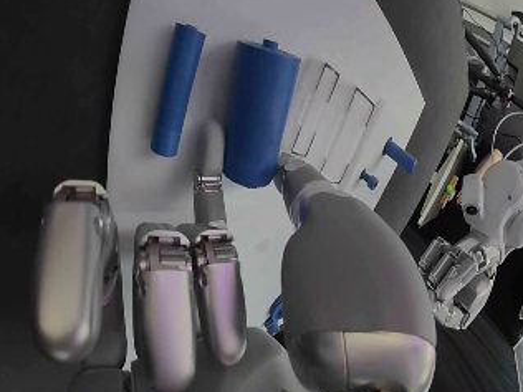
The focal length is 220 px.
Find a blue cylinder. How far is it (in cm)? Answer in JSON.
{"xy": [265, 76], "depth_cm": 9.9}
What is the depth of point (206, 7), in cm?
9.1
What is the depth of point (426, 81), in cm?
25.2
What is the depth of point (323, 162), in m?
0.191
